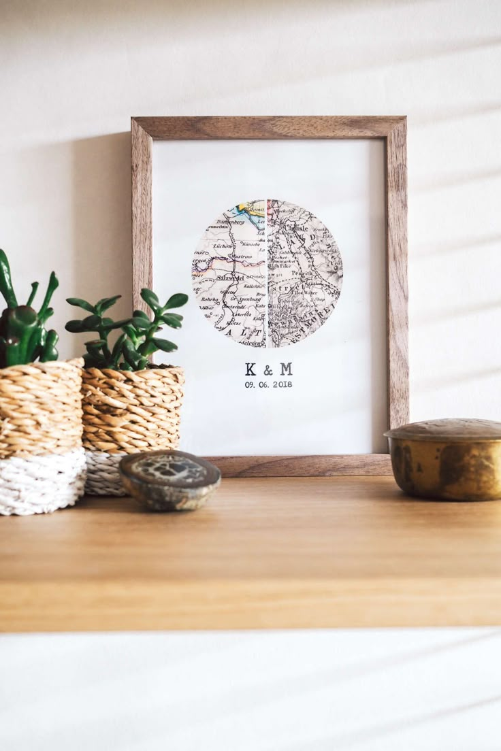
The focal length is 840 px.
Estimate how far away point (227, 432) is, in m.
0.739
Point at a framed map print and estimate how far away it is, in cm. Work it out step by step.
Pixel: (278, 284)
Endpoints: (246, 120), (318, 474)
Size in pixels = √((318 − 246)² + (474 − 120)²) = 361 px
Physical size ≈ 32.0 cm
Depth = focal length × physical size / size in pixels = 840 × 32.0 / 361 = 74.5 cm
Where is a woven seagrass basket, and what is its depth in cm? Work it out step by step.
Pixel: (127, 419)
Endpoints: (86, 491), (161, 366)
Size in pixels = √((161 − 86)² + (491 − 366)²) = 146 px
Physical size ≈ 11.3 cm
Depth = focal length × physical size / size in pixels = 840 × 11.3 / 146 = 65.0 cm
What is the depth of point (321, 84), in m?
0.751
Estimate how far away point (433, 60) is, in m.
0.754
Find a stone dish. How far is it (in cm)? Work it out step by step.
Pixel: (169, 480)
Endpoints: (120, 475), (218, 484)
Size in pixels = √((218 − 120)² + (484 − 475)²) = 98 px
Physical size ≈ 7.1 cm
Depth = focal length × physical size / size in pixels = 840 × 7.1 / 98 = 60.9 cm
